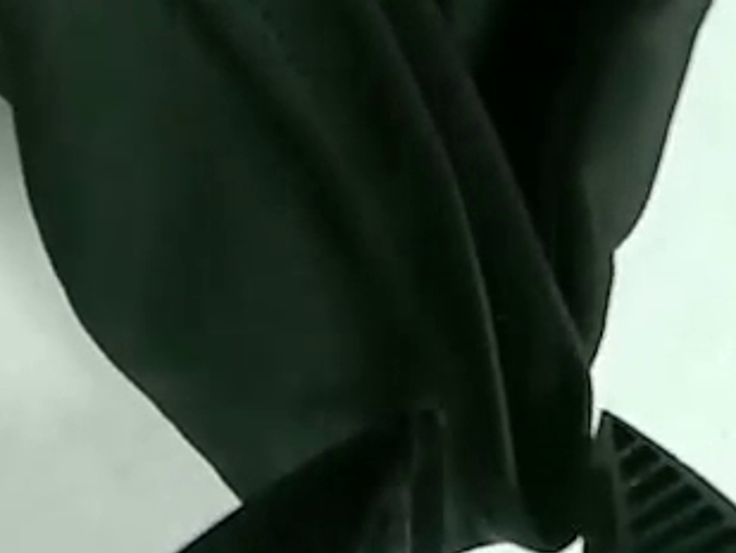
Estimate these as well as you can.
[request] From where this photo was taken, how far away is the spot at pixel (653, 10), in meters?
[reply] about 0.127 m
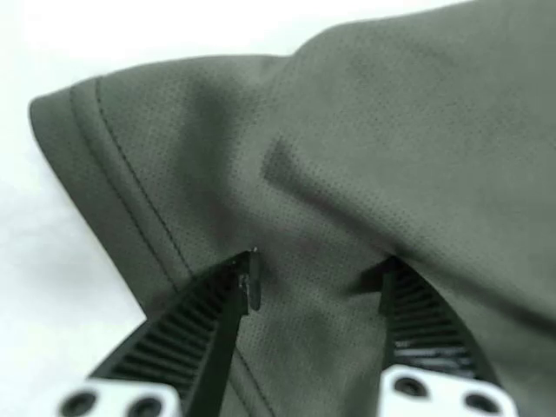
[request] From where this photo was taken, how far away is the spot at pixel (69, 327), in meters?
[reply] about 0.137 m
